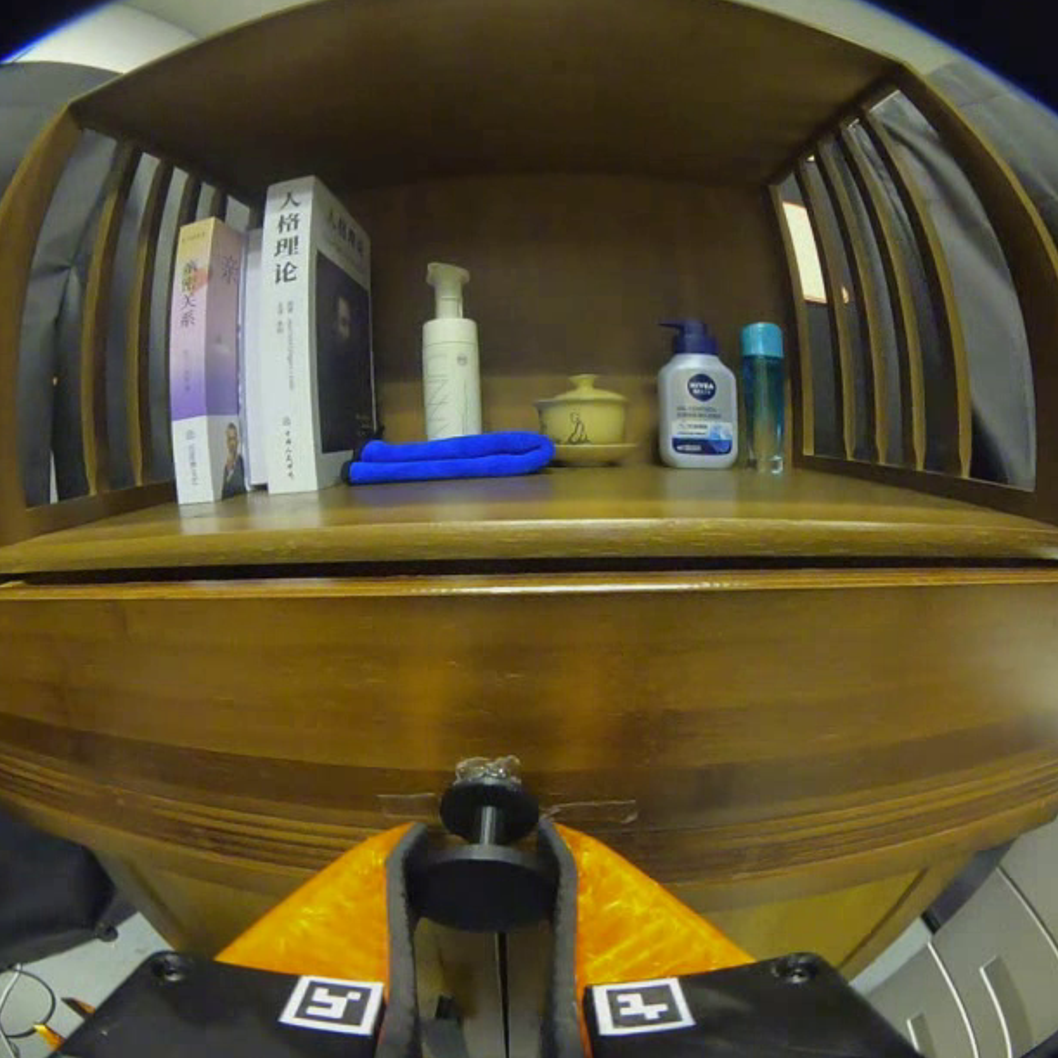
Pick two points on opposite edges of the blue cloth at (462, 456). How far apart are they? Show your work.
Physical size ≈ 13.4 cm
Opposite edges: (350, 463), (554, 451)
Size in pixels = √((554 - 350)² + (463 - 451)²) = 204 px
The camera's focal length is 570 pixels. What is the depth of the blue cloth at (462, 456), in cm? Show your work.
Depth = focal length · physical size / size in pixels = 570 · 13.4 / 204 = 37.4 cm
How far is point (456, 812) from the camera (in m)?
0.14
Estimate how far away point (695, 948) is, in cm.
7.7
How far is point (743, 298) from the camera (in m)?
0.42
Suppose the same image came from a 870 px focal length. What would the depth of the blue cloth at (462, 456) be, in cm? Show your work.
Depth = focal length · physical size / size in pixels = 870 · 13.4 / 204 = 57.1 cm
